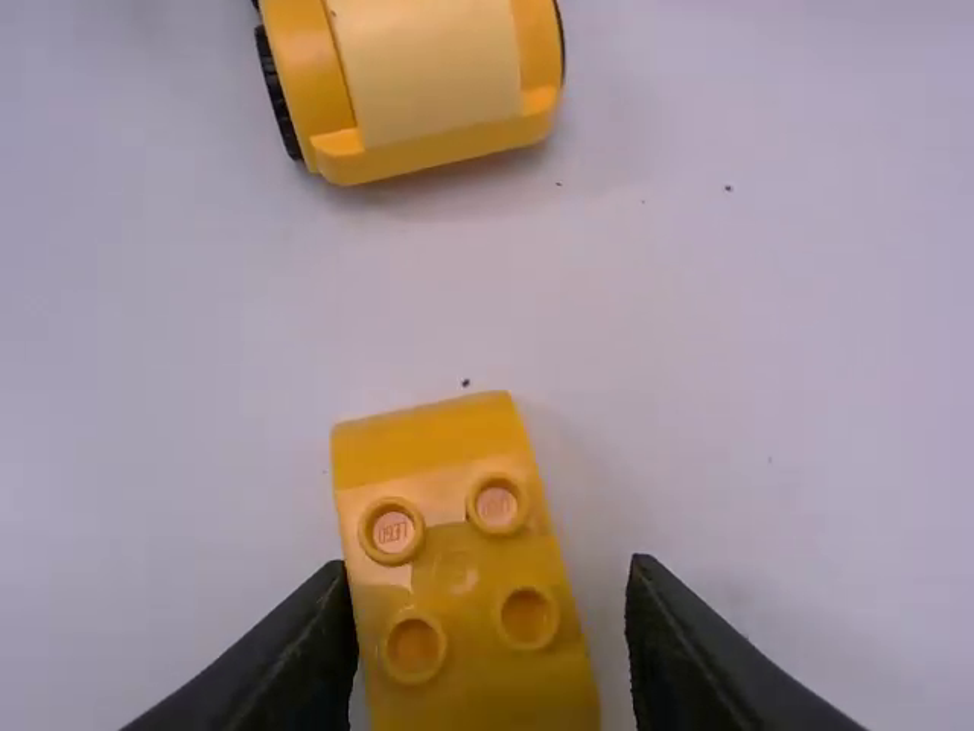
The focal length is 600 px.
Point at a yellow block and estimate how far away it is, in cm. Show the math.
Position in the image: (472, 643)
Endpoints: (352, 596), (560, 558)
Span in pixels = √((560 - 352)² + (596 - 558)²) = 211 px
Real span ≈ 3.0 cm
Distance from the camera = focal length · real span / span in pixels = 600 · 3.0 / 211 = 8.5 cm
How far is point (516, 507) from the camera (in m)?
0.088
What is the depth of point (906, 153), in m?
0.145
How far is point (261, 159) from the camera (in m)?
0.137
